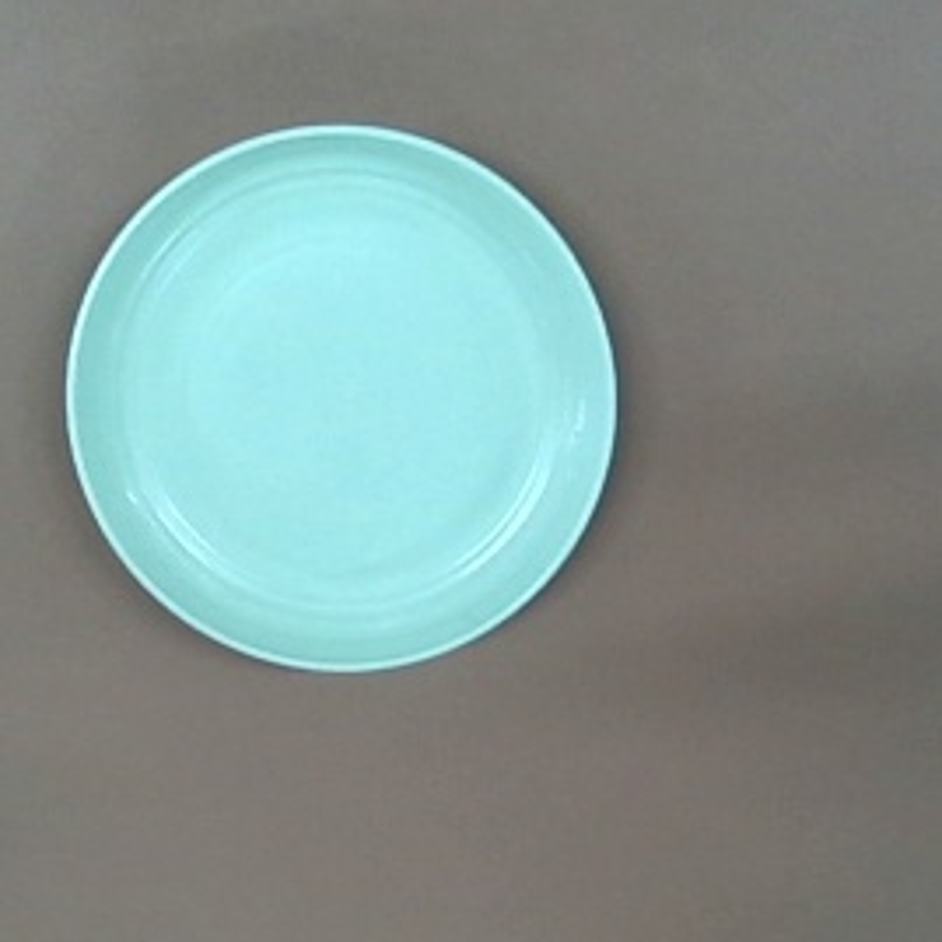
[request] From this photo, how wide is the blue plate @ 344,365 in inches? Tell me briefly.
[reply] Width-wise, the blue plate @ 344,365 comes in at 7.8 inches.
[request] From the camera, how far is the blue plate @ 344,365 in inches? Tell me briefly.
[reply] The camera is separated from the blue plate @ 344,365 by 19.9 inches.
